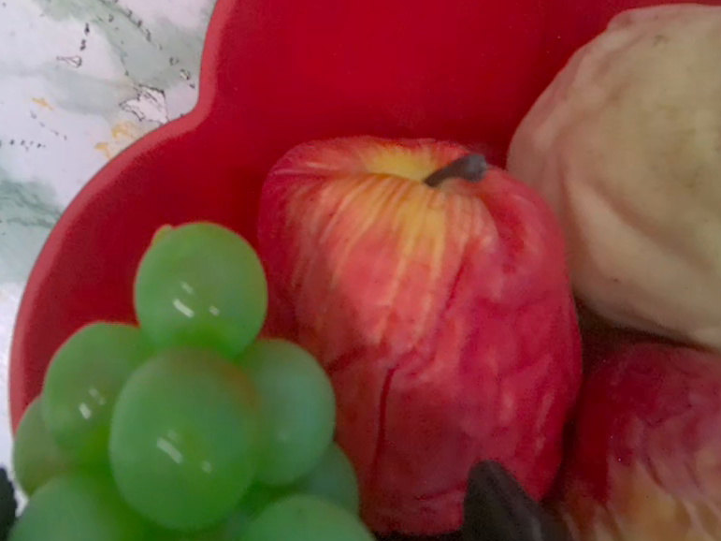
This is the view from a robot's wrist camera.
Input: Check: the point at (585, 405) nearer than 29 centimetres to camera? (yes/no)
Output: Yes
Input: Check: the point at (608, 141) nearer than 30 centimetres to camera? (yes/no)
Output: Yes
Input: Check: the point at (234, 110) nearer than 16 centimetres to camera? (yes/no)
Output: Yes
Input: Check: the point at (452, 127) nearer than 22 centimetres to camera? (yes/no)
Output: Yes
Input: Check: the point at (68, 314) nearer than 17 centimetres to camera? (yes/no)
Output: Yes
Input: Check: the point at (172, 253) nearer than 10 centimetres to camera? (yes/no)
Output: Yes
